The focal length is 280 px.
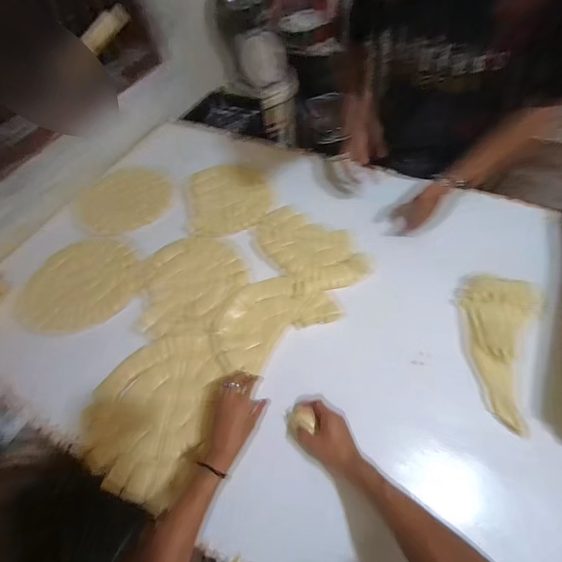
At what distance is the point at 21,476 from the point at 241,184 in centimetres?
78.7

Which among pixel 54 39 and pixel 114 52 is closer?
pixel 54 39

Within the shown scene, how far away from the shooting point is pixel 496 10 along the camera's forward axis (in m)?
0.489

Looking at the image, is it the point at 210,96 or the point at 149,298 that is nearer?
the point at 149,298

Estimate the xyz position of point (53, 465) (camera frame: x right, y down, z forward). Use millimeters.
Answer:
(-397, 322, 495)

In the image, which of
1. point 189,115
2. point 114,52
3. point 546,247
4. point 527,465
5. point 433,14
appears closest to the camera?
point 527,465

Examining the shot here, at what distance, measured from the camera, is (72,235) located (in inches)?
32.28

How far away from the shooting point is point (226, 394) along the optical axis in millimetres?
461

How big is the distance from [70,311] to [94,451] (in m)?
0.331

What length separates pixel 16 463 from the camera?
17.51 inches

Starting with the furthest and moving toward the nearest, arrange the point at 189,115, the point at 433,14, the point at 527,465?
the point at 189,115
the point at 433,14
the point at 527,465

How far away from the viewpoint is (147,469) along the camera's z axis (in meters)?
0.494

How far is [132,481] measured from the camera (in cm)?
48.6

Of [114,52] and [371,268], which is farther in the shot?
[114,52]

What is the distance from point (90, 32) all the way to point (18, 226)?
0.605 m

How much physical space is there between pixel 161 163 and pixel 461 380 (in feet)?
3.597

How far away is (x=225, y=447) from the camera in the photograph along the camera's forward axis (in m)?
0.422

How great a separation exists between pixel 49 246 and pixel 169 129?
0.618 m

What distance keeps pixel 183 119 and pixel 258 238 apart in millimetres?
788

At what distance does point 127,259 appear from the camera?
74.8 cm

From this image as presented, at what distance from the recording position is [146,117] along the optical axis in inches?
41.05

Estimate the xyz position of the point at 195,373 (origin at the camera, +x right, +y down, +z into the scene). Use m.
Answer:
(-0.173, 0.187, 0.575)

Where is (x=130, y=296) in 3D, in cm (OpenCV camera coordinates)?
(-37.2, 3.8, 70.3)
